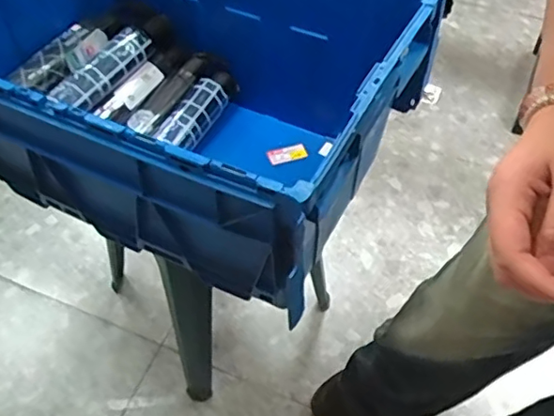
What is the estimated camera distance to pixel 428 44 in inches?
29.47

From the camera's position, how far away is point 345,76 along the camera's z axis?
0.952 metres

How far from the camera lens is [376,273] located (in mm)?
1329

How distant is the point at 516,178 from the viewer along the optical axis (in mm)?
327

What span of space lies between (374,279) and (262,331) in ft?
0.946

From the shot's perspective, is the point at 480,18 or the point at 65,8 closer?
the point at 65,8

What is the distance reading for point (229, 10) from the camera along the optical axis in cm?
89.1

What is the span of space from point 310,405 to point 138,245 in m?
0.587

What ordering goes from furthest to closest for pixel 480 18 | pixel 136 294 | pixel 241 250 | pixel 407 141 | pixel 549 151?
pixel 480 18 > pixel 407 141 > pixel 136 294 > pixel 241 250 > pixel 549 151

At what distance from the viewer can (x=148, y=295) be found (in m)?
1.262

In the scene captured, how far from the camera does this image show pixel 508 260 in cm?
31.9

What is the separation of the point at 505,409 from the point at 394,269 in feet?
1.187

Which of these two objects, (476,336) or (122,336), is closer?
(476,336)

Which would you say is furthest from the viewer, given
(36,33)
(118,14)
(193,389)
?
(193,389)

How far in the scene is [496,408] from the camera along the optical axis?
3.881 feet

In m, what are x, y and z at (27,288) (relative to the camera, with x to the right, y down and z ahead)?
(-0.547, 0.176, 1.250)

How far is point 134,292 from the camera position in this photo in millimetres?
1260

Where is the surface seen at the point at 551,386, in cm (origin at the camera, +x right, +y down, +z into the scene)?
(57.0, 36.9, 120.4)

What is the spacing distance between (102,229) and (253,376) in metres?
0.583

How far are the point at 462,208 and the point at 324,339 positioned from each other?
0.513m

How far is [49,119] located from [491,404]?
1019mm

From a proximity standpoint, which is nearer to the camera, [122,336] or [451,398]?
[451,398]

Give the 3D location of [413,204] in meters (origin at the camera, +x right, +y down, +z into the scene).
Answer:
(0.351, -0.010, 1.465)
